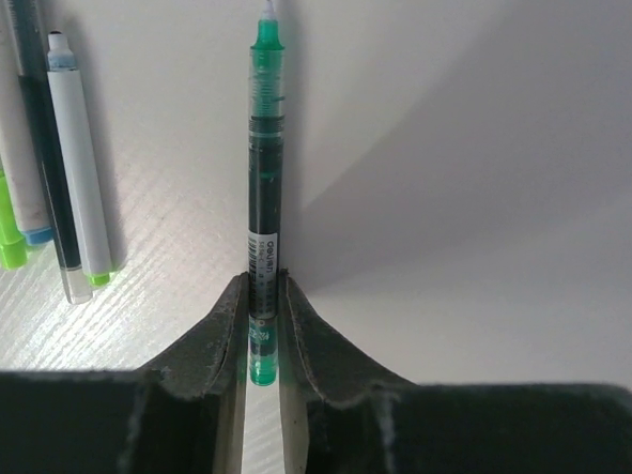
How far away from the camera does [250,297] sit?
5.58 inches

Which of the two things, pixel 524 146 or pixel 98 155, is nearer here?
pixel 524 146

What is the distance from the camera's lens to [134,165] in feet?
0.460

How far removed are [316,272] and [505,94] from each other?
2.81 inches

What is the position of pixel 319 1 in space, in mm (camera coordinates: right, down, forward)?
(1, -58, 113)

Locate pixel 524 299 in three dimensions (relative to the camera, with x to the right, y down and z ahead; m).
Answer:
(0.059, 0.018, 0.139)

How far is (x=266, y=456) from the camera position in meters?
0.187

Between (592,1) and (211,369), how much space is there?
11.1cm

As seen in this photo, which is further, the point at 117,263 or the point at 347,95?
the point at 117,263

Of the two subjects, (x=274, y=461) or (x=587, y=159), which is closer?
(x=587, y=159)

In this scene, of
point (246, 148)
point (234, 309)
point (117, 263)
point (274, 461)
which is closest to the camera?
point (234, 309)

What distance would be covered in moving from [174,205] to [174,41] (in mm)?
50

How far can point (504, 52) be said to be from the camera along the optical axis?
0.112m

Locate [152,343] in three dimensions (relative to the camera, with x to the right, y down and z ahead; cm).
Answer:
(-6.3, 4.1, 17.1)

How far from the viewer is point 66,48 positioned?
5.00 inches

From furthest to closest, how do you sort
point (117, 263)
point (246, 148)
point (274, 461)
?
point (274, 461)
point (117, 263)
point (246, 148)

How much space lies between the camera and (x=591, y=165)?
0.121 meters

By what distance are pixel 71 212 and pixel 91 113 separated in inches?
1.41

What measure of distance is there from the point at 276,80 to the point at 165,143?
1.63 inches

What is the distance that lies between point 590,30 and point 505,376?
100 millimetres

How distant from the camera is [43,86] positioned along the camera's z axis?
13.1 centimetres

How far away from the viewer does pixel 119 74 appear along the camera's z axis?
12.9 centimetres

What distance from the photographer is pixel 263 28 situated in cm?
11.4
